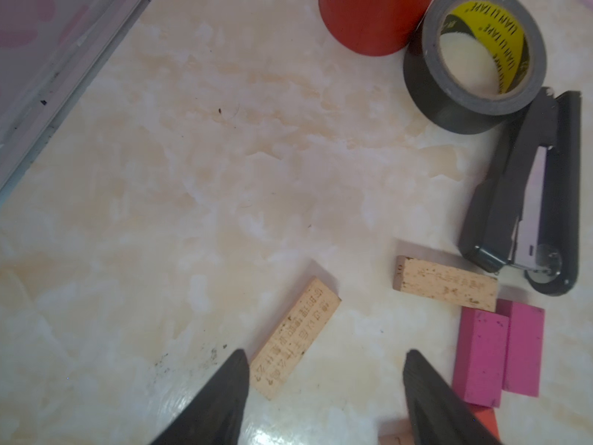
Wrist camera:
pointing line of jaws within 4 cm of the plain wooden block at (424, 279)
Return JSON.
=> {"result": false}
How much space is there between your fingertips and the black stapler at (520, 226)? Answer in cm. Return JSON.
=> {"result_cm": 17.8}
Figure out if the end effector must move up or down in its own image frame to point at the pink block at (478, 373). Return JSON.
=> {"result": "down"}
